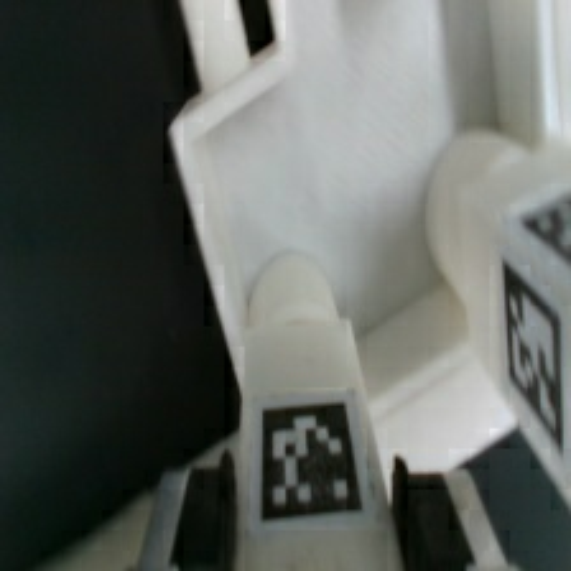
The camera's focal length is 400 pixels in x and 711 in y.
- closest between the point at <549, 184> and the point at <217, 386>: The point at <549, 184>
- the point at <485, 398> camera depth: 130 millimetres
- depth at the point at <103, 386>: 150 millimetres
- the point at <381, 113> range from camera: 136 millimetres
